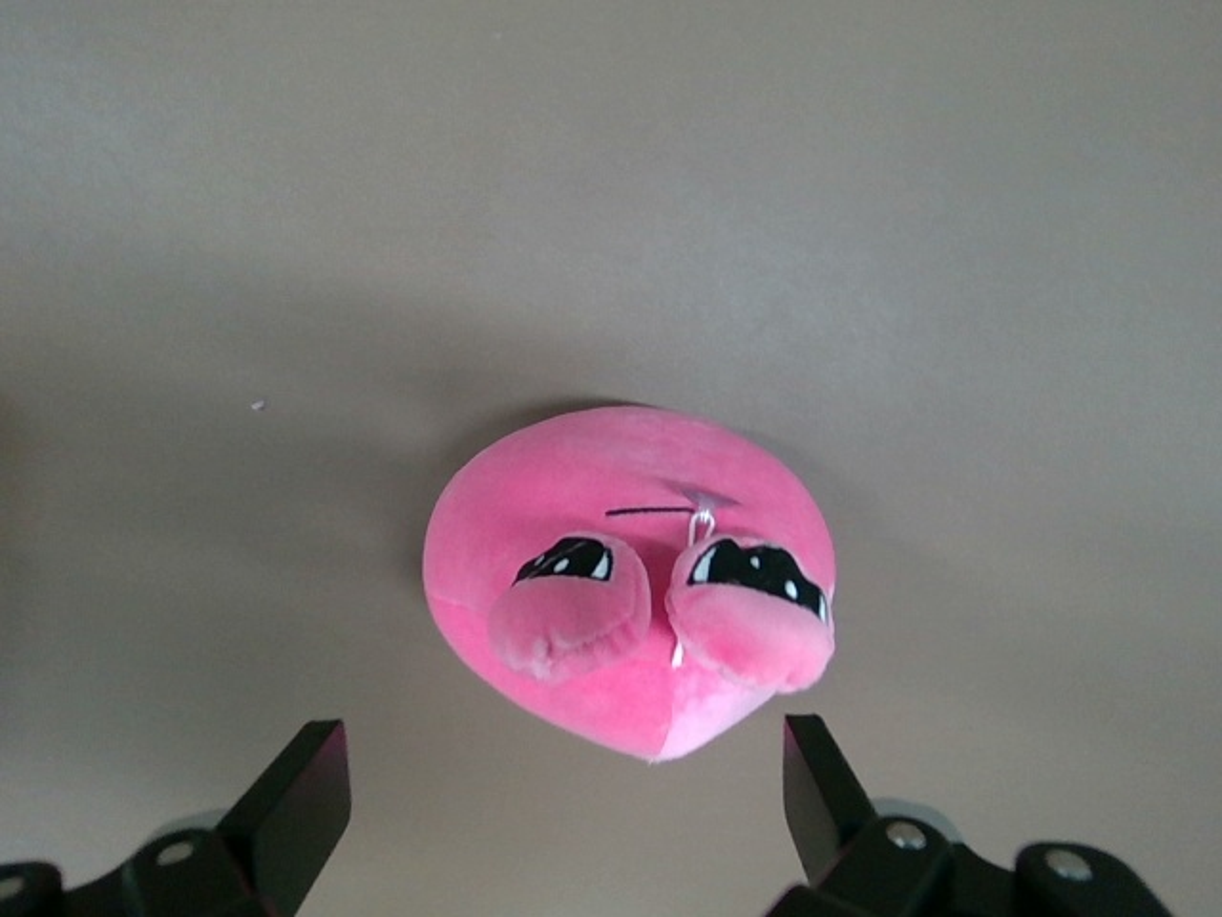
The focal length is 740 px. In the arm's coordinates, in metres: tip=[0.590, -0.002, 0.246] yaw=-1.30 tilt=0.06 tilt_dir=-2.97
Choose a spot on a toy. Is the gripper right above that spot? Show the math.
Toy: at (631, 574)
Spot straight below the gripper: (577, 634)
Offset right in the picture ≈ 0.016 m
Offset up in the picture ≈ 0.010 m
Picture right, in the arm's axes = (cos(yaw), sin(yaw)) = (cos(-1.30), sin(-1.30)) = (0.267, -0.964)
Picture up, in the arm's axes = (-sin(yaw), cos(yaw)) = (0.964, 0.267)
Move = offset right · picture right + offset up · picture up = 0.016 · (0.267, -0.964) + 0.010 · (0.964, 0.267) = (0.014, -0.013) m
New position = tip + move = (0.590, -0.002) + (0.014, -0.013) = (0.604, -0.015) m
Length of the move = √(0.014² + (-0.013)²) = 0.019 m
Lined up (within 0.02 m)? 0.019 < 0.02, so yes
